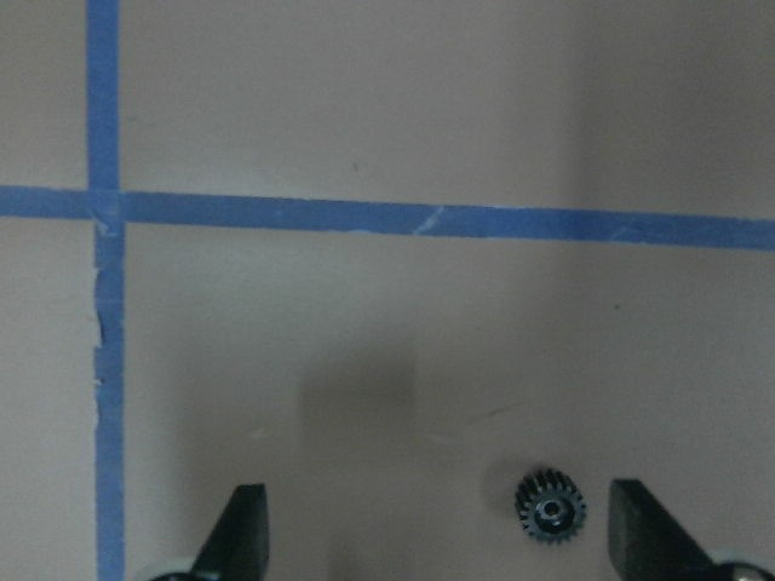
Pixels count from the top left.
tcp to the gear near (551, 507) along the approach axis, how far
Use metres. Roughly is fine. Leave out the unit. 0.03
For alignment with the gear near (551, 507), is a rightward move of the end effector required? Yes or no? Yes.
